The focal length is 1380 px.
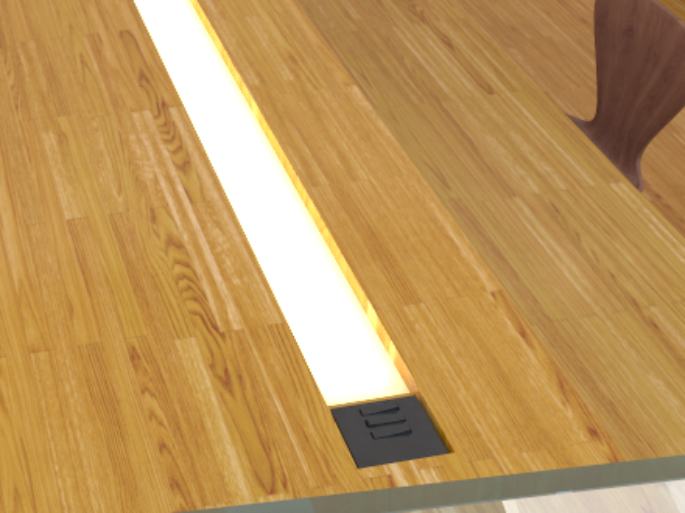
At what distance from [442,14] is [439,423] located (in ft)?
5.48

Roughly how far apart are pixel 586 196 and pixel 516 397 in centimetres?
98

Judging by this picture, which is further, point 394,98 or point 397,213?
point 394,98

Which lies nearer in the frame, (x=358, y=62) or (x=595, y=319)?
(x=595, y=319)

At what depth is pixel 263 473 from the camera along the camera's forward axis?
4.03ft

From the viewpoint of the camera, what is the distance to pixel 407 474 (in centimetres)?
124

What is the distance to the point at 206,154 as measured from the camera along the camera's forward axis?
170 cm

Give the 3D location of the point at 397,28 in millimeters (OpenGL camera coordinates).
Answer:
(106, 450, -2773)

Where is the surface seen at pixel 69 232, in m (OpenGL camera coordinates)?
(-0.31, 0.03, -1.54)

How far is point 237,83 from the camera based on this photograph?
1905mm

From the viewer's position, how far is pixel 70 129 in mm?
1741

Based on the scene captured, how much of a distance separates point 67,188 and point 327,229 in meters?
0.32

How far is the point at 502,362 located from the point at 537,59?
2802 millimetres

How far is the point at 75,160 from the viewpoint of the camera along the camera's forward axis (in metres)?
1.68

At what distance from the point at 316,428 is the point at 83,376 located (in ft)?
0.77

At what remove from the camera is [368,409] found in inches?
51.7

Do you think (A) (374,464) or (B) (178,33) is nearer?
(A) (374,464)

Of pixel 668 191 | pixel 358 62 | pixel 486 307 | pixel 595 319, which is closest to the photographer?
pixel 486 307

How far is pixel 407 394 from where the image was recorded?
1.35 meters

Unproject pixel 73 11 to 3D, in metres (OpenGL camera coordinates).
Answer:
(-0.40, 0.37, -2.05)

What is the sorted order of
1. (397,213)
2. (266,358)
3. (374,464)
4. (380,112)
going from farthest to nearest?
(380,112) > (397,213) > (266,358) > (374,464)

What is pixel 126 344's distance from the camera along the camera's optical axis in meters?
1.37

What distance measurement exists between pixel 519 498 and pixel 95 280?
636 mm
